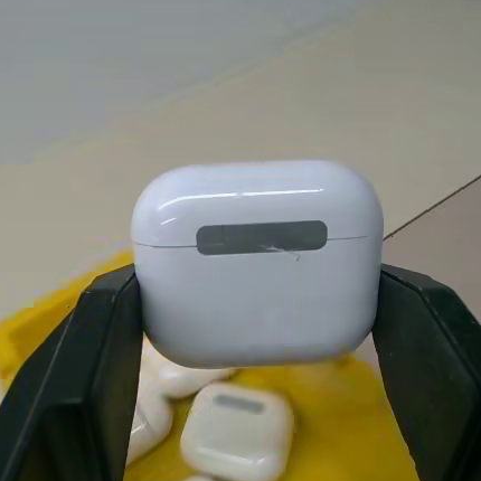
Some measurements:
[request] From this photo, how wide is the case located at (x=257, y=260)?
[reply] 4.8 cm
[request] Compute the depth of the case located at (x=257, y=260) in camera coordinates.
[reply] 8.4 cm
